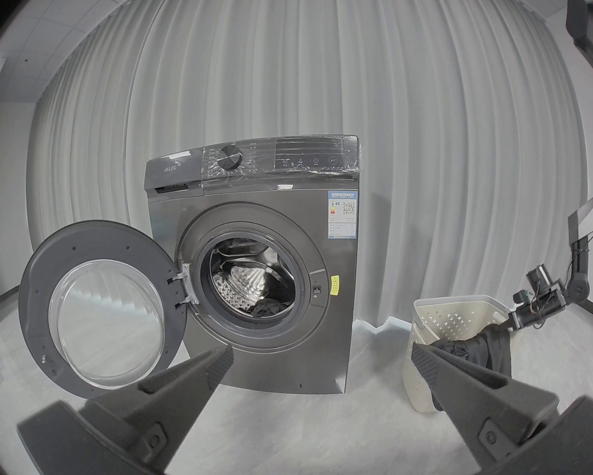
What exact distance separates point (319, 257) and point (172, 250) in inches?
16.88

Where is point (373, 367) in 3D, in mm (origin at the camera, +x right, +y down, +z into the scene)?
(326, 571, 678)

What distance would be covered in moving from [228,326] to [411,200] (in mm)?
942

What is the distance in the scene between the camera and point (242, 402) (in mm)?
557

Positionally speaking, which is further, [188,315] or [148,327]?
[188,315]

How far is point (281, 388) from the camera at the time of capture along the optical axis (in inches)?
22.89

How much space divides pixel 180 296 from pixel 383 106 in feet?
3.52

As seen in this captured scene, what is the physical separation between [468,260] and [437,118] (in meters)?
0.75

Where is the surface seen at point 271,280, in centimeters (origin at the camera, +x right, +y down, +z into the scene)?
(-11.3, 18.7, 81.5)

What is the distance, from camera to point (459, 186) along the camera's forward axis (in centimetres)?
72.9

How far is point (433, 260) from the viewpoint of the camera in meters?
0.79

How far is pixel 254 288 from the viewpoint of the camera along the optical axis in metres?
0.82

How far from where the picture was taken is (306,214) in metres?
0.44

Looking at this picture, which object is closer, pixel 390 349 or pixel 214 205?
pixel 214 205

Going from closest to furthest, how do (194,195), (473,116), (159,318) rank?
(159,318)
(194,195)
(473,116)

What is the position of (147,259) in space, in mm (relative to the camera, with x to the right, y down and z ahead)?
(-380, 50, 420)

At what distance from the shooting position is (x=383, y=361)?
702 mm

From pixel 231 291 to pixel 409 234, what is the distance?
888mm

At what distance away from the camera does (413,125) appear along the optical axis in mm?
736

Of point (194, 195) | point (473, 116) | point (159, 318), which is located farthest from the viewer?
point (473, 116)

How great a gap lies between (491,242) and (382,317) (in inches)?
29.88

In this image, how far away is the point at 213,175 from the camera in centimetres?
44.0

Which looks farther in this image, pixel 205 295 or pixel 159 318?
pixel 205 295
